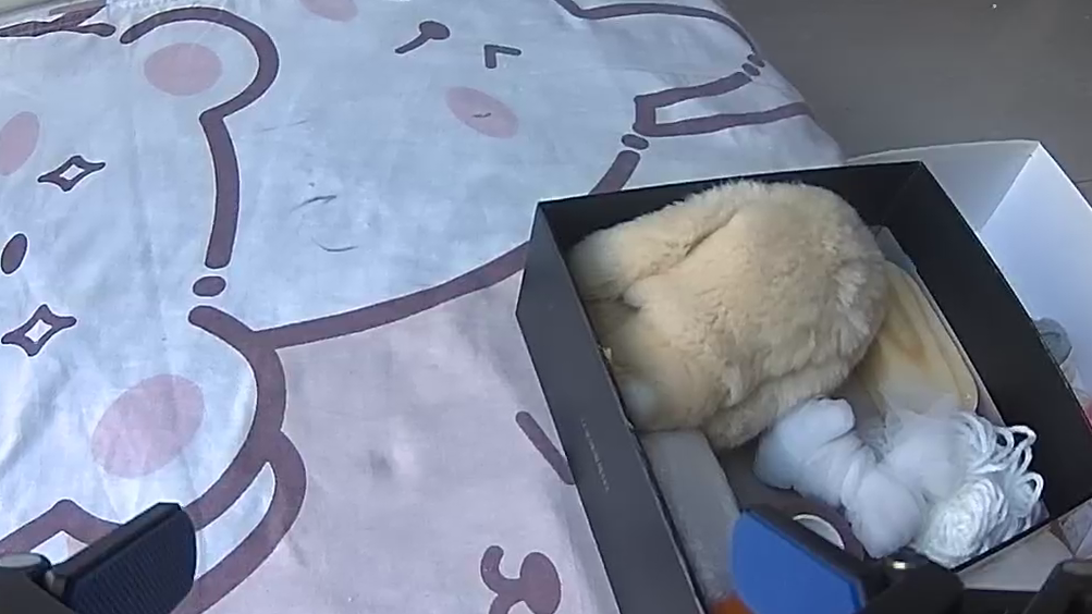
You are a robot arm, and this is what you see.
Would cropping away the left half of this picture keep the part of the black box @ (903, 198) in view?
Yes.
Someone sees this photo reflected in a mirror. Which half, right or left, should they look at to find the part of the black box @ (903, 198)?
Left.
